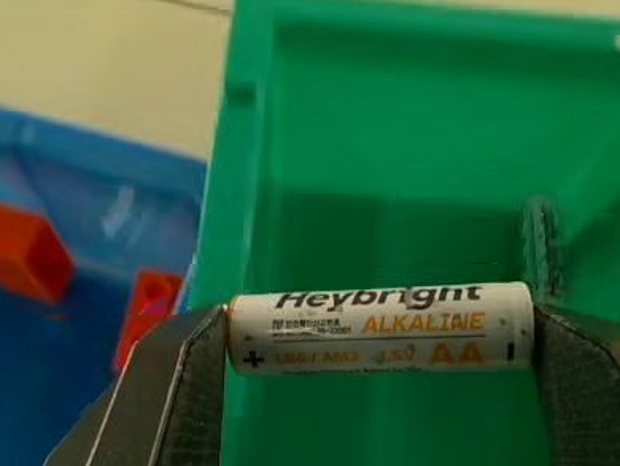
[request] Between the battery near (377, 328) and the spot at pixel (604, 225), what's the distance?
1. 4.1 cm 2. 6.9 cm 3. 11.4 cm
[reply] 3
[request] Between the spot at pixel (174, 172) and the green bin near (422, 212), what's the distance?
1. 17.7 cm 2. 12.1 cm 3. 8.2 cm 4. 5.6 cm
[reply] 3
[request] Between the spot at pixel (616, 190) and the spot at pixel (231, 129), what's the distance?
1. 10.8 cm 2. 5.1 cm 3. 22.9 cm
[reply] 1
